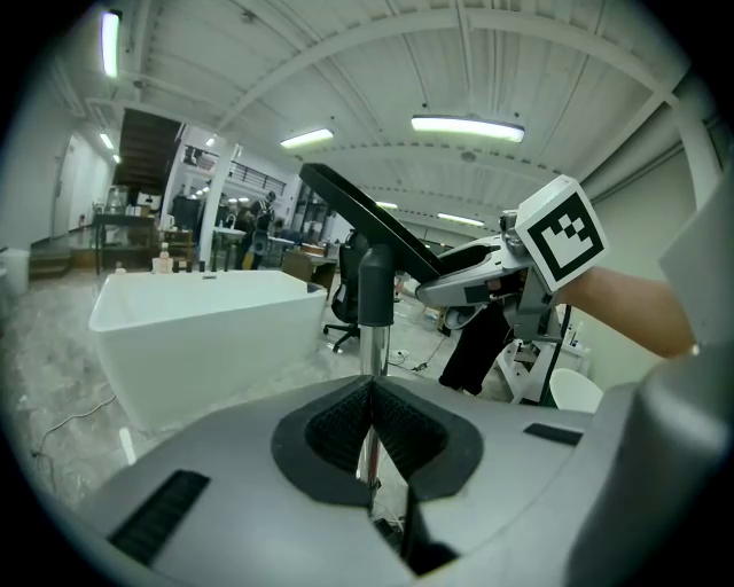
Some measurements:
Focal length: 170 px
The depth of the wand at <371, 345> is 17.4 centimetres.
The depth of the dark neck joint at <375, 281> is 16.4 centimetres.
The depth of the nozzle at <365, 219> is 16.9 centimetres.
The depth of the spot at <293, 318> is 113.4 centimetres.
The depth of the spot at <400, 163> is 291.2 centimetres.
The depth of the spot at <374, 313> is 16.6 centimetres.
